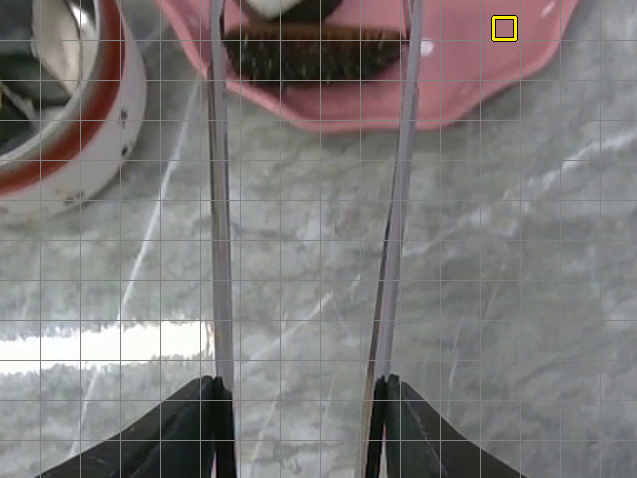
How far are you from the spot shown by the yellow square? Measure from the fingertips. Roughly 210 mm.
